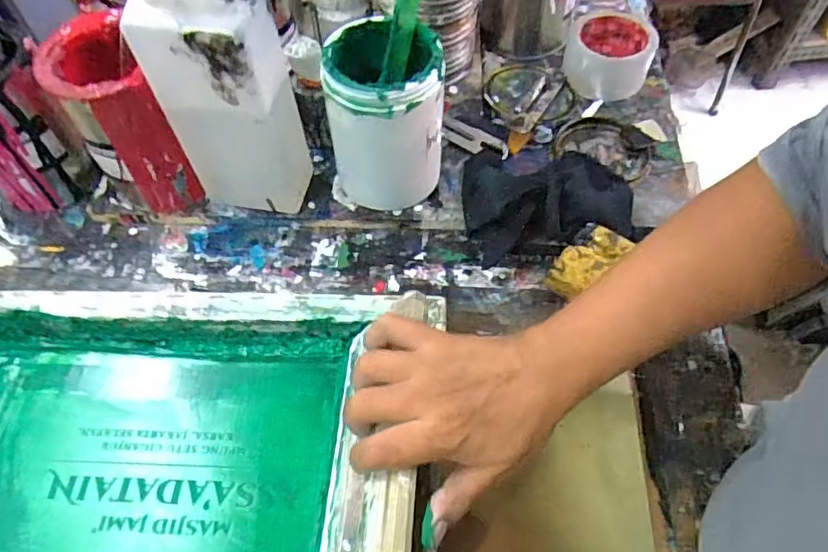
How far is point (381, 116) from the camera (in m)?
0.46
